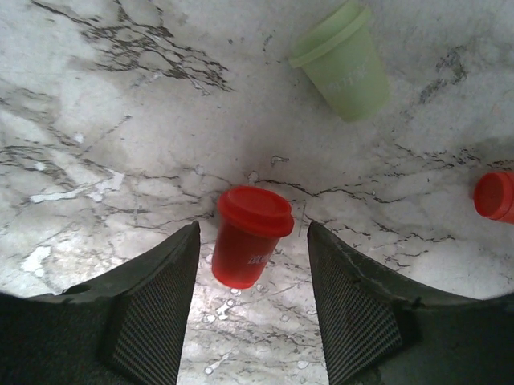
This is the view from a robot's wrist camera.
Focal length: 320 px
If a divider is placed between the green capsule at pixel (341, 60) and the red capsule at pixel (249, 241), on which side of it in the image does the green capsule at pixel (341, 60) end up, left or right? -> right
Which direction, left or right as seen by the camera, moves the green capsule at pixel (341, 60) horizontally farther from the red capsule at pixel (249, 241)? -> right
